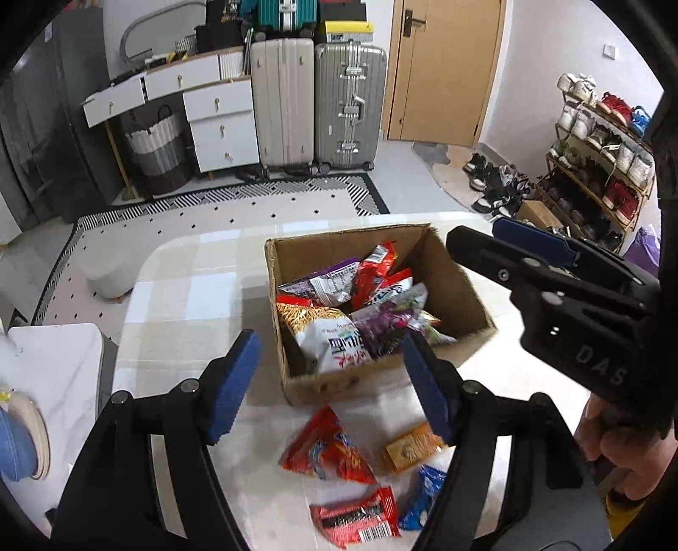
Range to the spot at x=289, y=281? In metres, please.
0.321 metres.
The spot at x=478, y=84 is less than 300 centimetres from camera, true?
Yes.
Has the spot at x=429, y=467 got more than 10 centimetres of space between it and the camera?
Yes.
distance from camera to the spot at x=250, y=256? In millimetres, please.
423 millimetres.
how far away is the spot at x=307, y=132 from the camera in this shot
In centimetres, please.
125.3 centimetres.
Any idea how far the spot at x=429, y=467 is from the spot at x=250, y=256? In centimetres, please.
40.3 centimetres.
